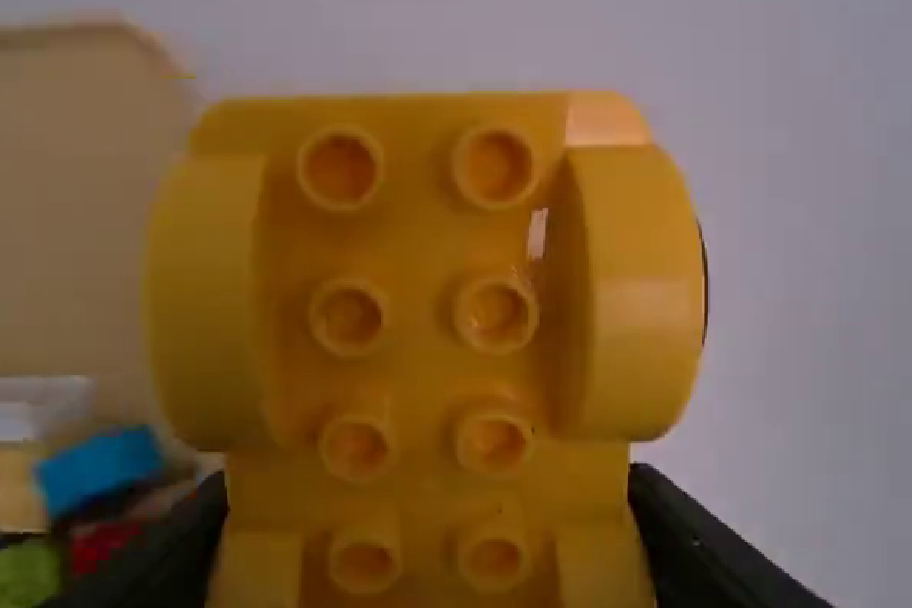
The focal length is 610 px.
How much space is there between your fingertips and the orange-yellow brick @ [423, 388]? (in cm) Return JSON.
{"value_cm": 3.3}
